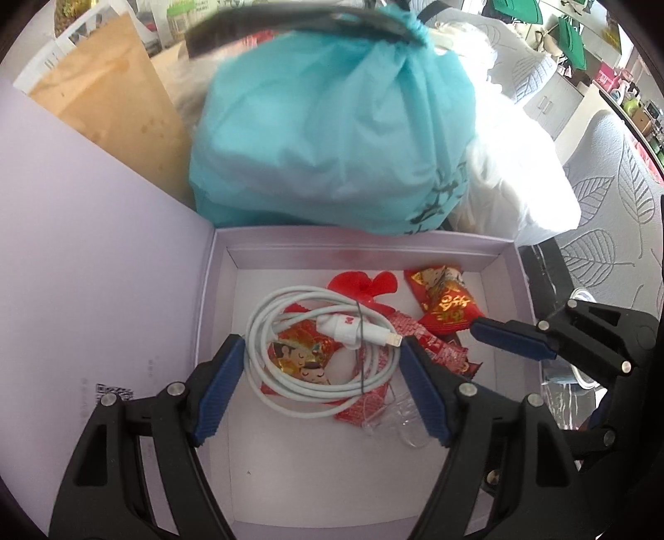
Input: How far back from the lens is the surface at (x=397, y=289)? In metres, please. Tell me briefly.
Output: Somewhere near 0.196 meters.
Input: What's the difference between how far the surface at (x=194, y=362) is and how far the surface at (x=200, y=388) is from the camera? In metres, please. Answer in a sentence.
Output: It's 0.051 meters deeper.
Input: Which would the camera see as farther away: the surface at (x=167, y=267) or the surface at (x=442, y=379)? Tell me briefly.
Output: The surface at (x=167, y=267).
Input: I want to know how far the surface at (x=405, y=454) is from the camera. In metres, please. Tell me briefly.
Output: Looks like 0.142 meters.
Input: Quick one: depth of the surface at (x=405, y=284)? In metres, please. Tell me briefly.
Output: Depth: 0.199 meters.
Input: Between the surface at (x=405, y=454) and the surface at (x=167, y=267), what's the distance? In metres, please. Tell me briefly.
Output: Around 0.196 meters.
